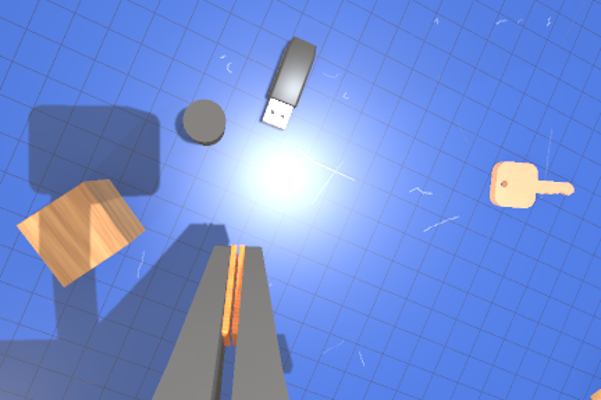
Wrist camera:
Q: Would a 160 mm advance of the TCP along its approach vector fall short of the key? Return a boolean.
A: False
Q: What advance is still needed to bring the fingertips level with the USB stick?
A: Around 79 mm
Q: What is the remaining forward travel for the fingers to reach the cap?
A: Around 47 mm
Q: Side of the cap with respect to the end effector: left or right?
A: Left
